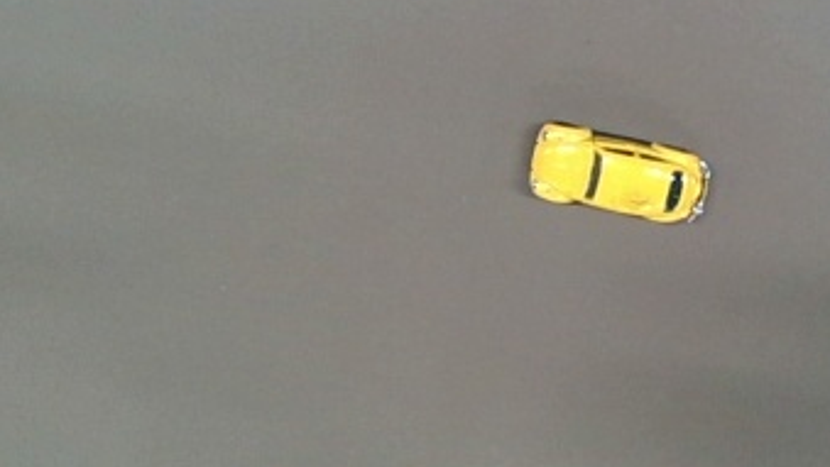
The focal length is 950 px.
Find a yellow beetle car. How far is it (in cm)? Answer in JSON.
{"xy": [637, 179], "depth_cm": 56.6}
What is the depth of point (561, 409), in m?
0.632
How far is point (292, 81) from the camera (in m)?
0.593
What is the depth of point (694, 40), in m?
0.587
